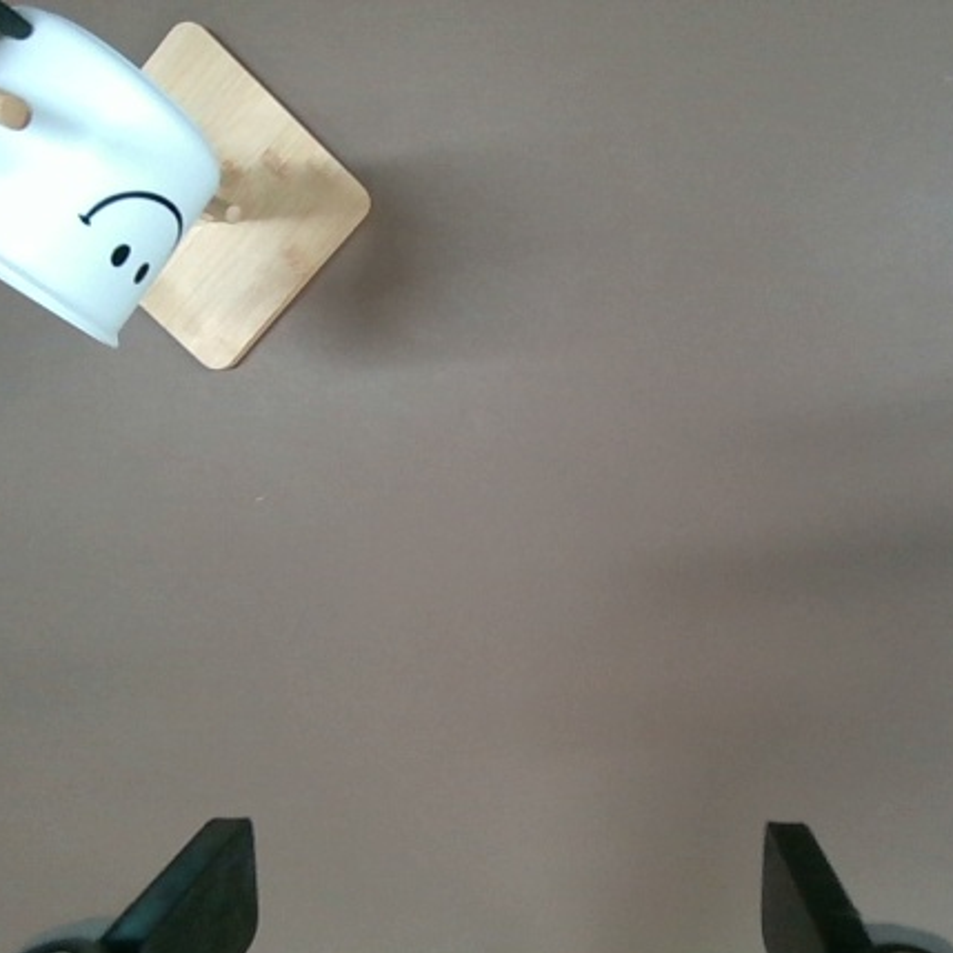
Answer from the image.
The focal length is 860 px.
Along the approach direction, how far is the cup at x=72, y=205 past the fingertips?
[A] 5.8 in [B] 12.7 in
A
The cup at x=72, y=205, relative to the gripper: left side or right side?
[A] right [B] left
B
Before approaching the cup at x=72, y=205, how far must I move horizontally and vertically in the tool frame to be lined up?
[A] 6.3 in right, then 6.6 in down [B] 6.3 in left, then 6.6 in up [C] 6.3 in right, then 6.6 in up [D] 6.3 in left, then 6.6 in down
B
